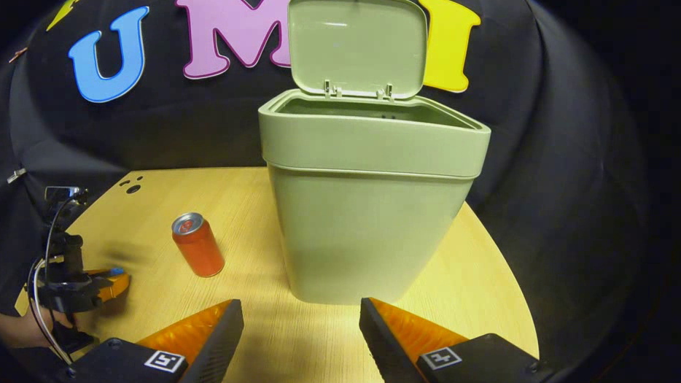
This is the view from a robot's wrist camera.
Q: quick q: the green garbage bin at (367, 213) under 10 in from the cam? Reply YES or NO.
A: YES.
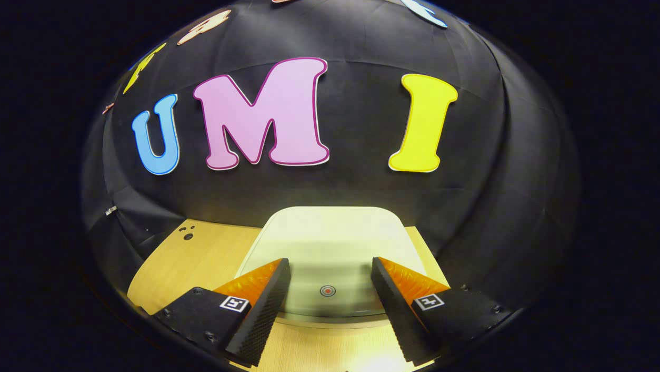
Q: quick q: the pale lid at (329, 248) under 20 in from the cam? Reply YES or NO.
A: YES.
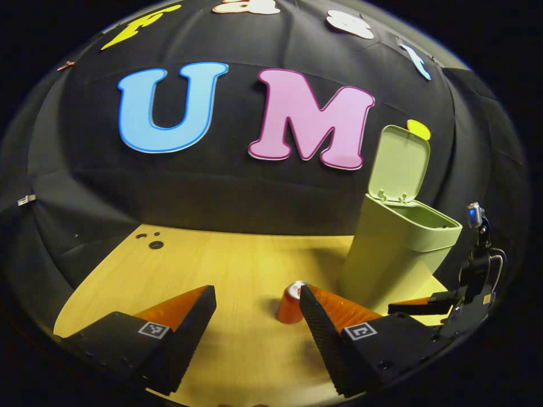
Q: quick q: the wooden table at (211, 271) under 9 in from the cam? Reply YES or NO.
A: NO.
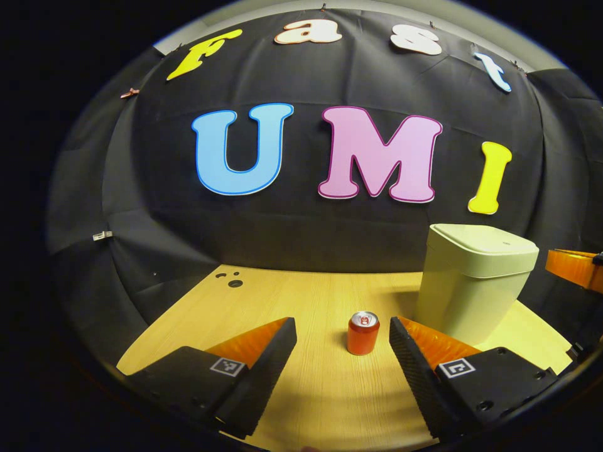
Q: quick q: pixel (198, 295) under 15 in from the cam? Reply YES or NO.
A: NO.
